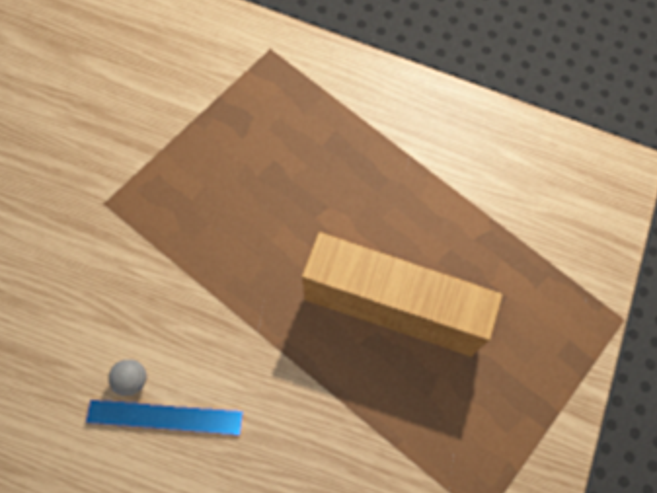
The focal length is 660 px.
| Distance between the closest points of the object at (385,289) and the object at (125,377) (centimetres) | 19.2 |
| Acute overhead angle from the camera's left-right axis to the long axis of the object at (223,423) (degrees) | 6 |
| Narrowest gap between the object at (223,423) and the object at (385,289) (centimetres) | 14.6 |
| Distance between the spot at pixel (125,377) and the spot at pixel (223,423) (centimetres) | 11.5 |
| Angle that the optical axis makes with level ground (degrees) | 70 |
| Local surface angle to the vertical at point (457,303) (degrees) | 90 |
